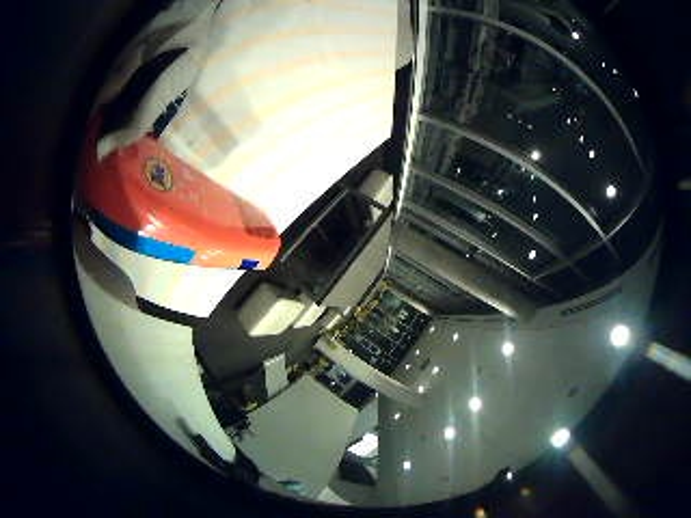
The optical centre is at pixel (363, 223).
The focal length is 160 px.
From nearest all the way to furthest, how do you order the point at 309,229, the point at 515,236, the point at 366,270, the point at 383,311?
the point at 309,229 → the point at 366,270 → the point at 515,236 → the point at 383,311

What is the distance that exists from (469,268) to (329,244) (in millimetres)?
3063

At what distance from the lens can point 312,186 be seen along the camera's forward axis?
17.83 inches

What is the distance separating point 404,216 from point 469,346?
4240mm

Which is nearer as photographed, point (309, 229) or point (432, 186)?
point (309, 229)

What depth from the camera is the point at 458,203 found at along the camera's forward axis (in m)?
3.644

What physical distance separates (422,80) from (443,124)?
2.052 ft

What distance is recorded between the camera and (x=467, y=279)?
2.981 meters

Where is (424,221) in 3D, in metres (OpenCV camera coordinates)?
(1.309, 0.206, 3.610)

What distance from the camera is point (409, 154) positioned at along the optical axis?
2065mm

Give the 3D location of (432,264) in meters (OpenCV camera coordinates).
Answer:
(1.454, 1.152, 3.357)

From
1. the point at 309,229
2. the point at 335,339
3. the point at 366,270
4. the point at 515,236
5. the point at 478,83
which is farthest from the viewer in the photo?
the point at 335,339

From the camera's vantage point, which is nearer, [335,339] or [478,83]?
[478,83]

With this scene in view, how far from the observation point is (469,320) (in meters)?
3.500

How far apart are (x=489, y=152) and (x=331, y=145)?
3.814 meters

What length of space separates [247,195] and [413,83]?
1.658 m

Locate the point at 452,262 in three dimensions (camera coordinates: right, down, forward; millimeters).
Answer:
(1878, 1102, 3255)

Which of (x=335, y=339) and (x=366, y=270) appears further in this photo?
(x=335, y=339)

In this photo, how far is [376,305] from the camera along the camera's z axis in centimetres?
540.6

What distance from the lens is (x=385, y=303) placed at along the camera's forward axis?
17.863 feet

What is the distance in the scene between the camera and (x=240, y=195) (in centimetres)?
27.8

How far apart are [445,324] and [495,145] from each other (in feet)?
15.696

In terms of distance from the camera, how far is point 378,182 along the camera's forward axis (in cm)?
189.9
